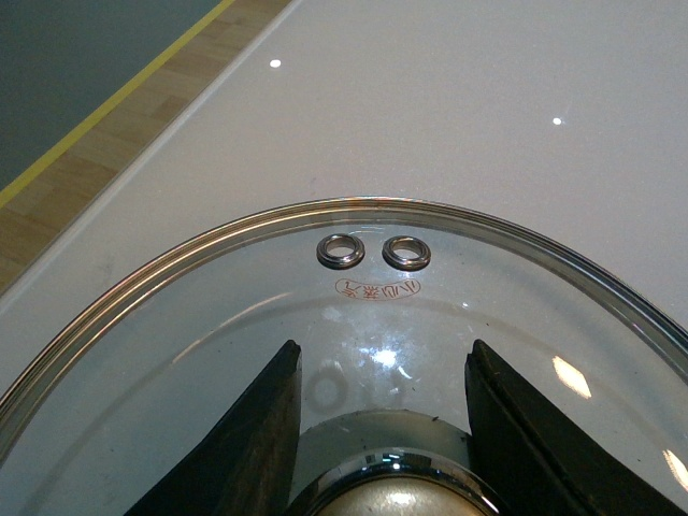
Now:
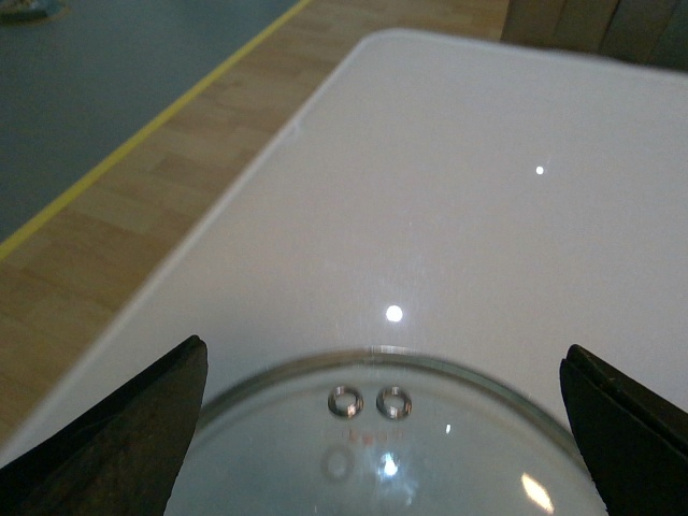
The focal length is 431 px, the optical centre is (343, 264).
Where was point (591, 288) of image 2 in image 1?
[636, 158]
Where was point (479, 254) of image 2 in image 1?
[503, 125]
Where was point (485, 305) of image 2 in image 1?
[510, 176]
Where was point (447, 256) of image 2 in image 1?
[465, 128]
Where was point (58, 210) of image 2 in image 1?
[58, 155]
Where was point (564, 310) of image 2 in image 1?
[604, 180]
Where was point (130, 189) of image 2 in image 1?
[131, 133]
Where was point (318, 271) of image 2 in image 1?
[315, 145]
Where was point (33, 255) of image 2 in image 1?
[36, 201]
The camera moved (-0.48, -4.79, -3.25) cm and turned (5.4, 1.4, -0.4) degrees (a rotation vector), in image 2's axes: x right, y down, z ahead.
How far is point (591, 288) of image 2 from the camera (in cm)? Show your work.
Match in image 1: (636, 158)
Lens distortion: small
With the camera's turn undone = (636, 158) rotated by (-5.4, -1.4, 0.4) degrees = (616, 203)
Shift in y = 203 - 288 = -85 px
Pixels from centre = 203 - 264 = -61 px
Depth = (focal length * move down - pixels from centre * move ahead) / shift = (431 * (-4.79) - (-61) * (-3.25)) / (-85) = (-2064.49 - 198.25) / (-85) = -2262.74 / (-85) = 26.6 cm
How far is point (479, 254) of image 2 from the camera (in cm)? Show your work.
Match in image 1: (503, 125)
Lens distortion: small
With the camera's turn undone = (503, 125) rotated by (-5.4, -1.4, 0.4) degrees = (488, 171)
Shift in y = 171 - 254 = -83 px
Pixels from centre = 171 - 264 = -93 px
Depth = (focal length * move down - pixels from centre * move ahead) / shift = (431 * (-4.79) - (-93) * (-3.25)) / (-83) = (-2064.49 - 302.25) / (-83) = -2366.74 / (-83) = 28.5 cm
